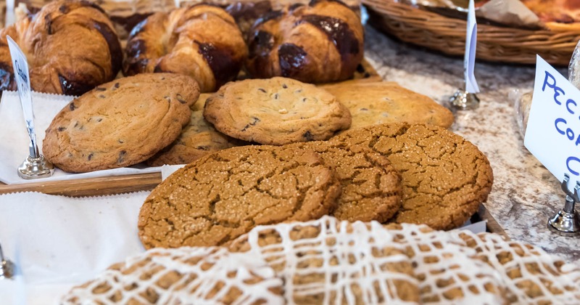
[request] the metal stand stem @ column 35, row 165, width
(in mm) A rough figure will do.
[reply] My estimate is 24 millimeters.
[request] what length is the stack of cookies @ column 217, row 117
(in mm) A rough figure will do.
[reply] About 266 millimeters, I think.
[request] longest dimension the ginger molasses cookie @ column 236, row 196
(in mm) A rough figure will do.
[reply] Around 113 millimeters, longest side.
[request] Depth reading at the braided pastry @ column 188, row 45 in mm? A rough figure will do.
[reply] Somewhere near 625 millimeters.
